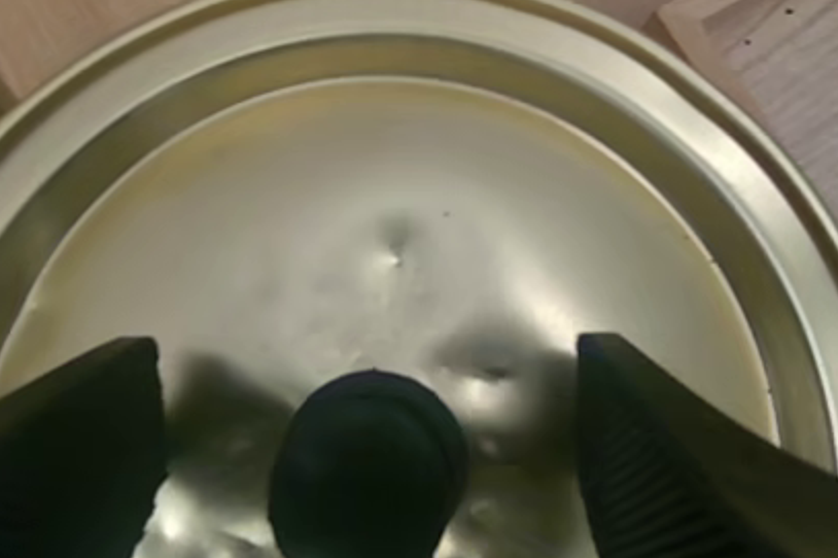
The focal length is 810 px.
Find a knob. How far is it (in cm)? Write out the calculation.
Location: (367, 484)
Edge pixels: (283, 443), (447, 525)
Size in the image = √((447 - 283)² + (525 - 443)²) = 183 px
Actual size ≈ 2.4 cm
Depth = focal length × actual size / size in the image = 810 × 2.4 / 183 = 10.6 cm
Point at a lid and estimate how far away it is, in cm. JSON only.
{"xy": [400, 192], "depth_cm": 14.1}
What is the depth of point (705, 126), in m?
0.141
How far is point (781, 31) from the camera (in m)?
0.214
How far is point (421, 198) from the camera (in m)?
0.141
